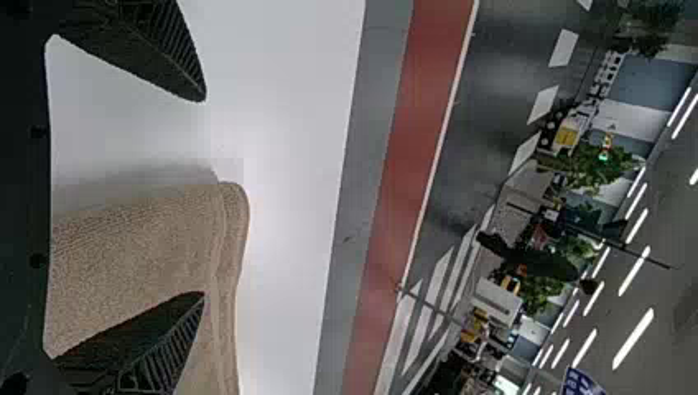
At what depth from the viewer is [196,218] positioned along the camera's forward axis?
0.285m

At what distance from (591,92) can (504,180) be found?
30.077ft

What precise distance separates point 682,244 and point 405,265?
16.879 feet

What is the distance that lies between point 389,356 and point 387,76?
3684 millimetres

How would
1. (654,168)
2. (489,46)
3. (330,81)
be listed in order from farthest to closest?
1. (654,168)
2. (489,46)
3. (330,81)

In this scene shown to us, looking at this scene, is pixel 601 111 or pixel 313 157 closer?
pixel 313 157

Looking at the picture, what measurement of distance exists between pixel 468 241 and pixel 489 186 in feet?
3.003

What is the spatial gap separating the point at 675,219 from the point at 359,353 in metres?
6.654

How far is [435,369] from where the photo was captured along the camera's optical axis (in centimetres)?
855.7

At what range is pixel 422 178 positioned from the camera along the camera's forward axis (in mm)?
3011

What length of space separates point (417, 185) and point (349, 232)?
3.059ft

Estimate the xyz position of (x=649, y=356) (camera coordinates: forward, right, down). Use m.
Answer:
(4.803, 4.081, 2.182)

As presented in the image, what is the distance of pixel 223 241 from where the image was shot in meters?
0.320

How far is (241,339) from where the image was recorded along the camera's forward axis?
0.413 m

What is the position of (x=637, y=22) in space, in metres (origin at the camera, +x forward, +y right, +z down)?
(11.356, 9.281, -5.598)

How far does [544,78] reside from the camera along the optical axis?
5746 millimetres

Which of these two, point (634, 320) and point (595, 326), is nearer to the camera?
point (634, 320)

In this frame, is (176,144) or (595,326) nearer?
(176,144)

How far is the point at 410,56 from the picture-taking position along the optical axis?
82.27 inches

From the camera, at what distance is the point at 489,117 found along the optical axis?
4.012 meters

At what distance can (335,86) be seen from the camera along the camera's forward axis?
1.199 ft

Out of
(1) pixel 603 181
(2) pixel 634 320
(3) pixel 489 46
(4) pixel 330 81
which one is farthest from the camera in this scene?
(1) pixel 603 181

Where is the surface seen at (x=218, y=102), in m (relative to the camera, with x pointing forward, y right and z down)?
(0.270, -0.099, -0.071)
